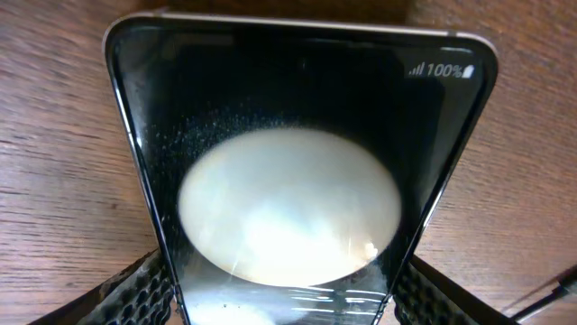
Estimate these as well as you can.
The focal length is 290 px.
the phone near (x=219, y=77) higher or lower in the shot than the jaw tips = higher
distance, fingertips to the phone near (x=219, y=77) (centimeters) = 7
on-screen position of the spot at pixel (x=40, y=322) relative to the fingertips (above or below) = below
